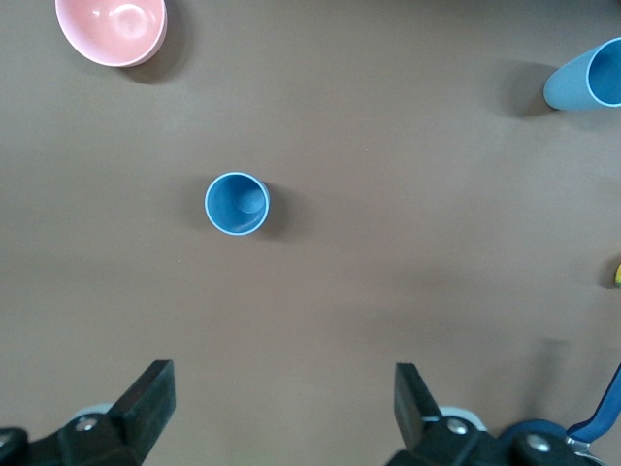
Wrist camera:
Relative to the camera, the surface at (590, 274) sits at a depth of 600 millimeters.
Relative to the camera, the pink bowl located at (110, 30) sits at a depth of 513 millimeters.
Relative to the camera, the surface at (138, 442) sits at a depth of 118 millimeters.
Relative to the camera, the surface at (267, 166) sits at a depth of 562 millimeters.
Relative to the camera, the surface at (525, 327) sits at a depth of 617 millimeters.
Relative to the camera, the surface at (359, 54) sits at a depth of 532 millimeters.
